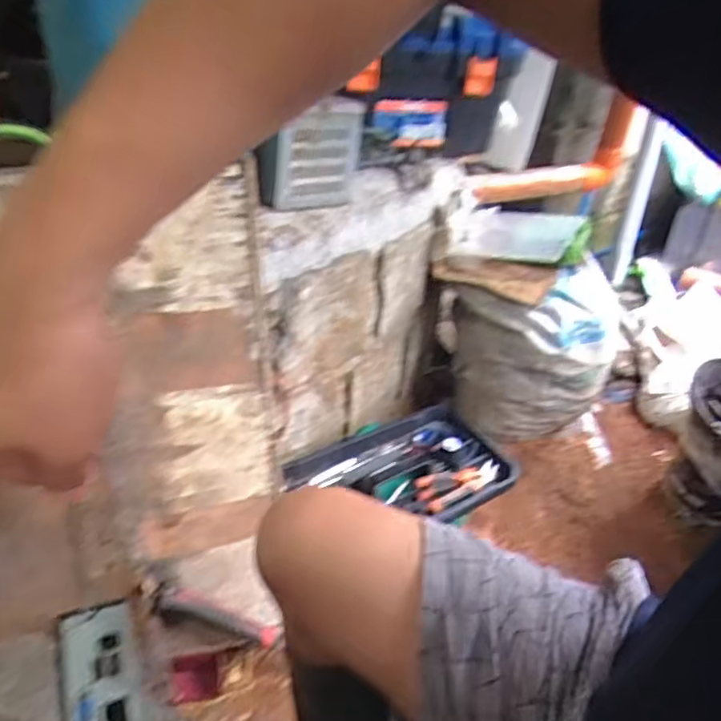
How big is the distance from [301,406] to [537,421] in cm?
54.6

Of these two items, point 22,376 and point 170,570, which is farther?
point 170,570

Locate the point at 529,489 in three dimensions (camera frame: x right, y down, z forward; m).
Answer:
(0.344, 0.264, 1.278)

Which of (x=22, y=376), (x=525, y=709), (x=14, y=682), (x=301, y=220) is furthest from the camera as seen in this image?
(x=301, y=220)

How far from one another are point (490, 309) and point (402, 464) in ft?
1.186

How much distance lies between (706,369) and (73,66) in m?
1.207

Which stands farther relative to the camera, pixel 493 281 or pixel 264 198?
pixel 493 281

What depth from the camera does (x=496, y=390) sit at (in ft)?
4.338

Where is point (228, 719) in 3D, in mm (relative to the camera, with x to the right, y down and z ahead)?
(-177, 484, 844)

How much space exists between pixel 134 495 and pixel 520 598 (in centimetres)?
51.8

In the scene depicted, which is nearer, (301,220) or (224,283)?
(224,283)

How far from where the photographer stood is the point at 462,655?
1.572 ft

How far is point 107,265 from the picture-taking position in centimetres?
23.4

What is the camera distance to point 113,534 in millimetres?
787

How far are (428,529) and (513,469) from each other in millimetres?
685

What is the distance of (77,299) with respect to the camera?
232 millimetres

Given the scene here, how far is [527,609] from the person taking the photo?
49.0cm

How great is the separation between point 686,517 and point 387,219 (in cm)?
81.2

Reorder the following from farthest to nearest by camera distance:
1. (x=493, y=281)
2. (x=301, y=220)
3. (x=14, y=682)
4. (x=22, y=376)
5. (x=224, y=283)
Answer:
(x=493, y=281) → (x=301, y=220) → (x=224, y=283) → (x=14, y=682) → (x=22, y=376)

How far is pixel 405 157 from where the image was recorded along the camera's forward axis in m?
1.214

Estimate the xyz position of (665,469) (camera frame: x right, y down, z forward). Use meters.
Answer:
(0.652, 0.232, 1.341)

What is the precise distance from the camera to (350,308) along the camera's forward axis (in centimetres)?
106.3

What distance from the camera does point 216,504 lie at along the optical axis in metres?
0.850
